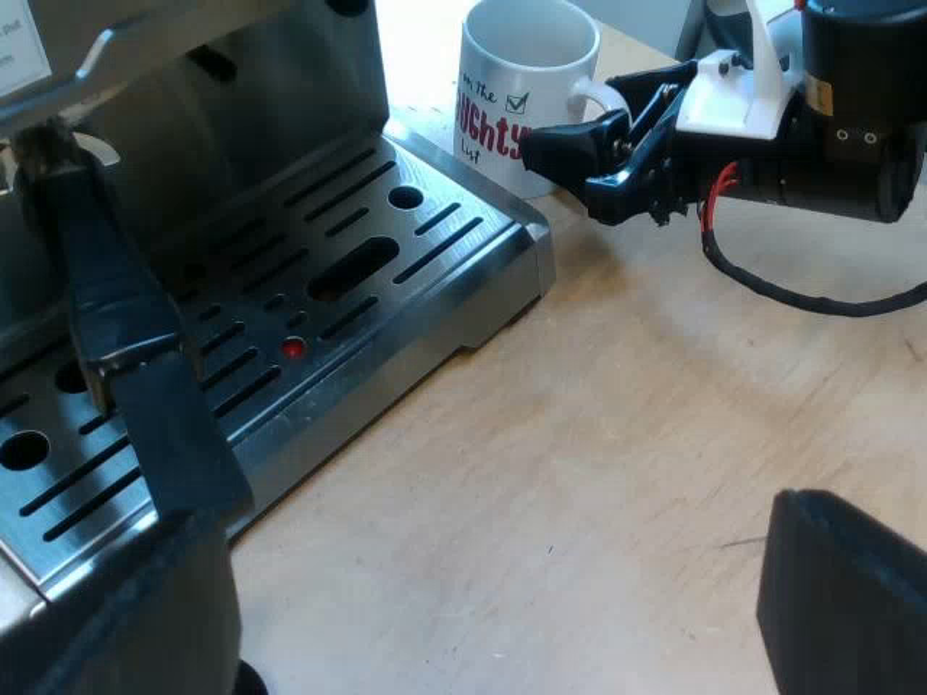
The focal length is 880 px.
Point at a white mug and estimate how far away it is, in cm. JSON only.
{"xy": [522, 87], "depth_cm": 49.2}
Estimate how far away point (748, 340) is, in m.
0.50
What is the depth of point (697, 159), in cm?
42.5
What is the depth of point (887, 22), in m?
0.32
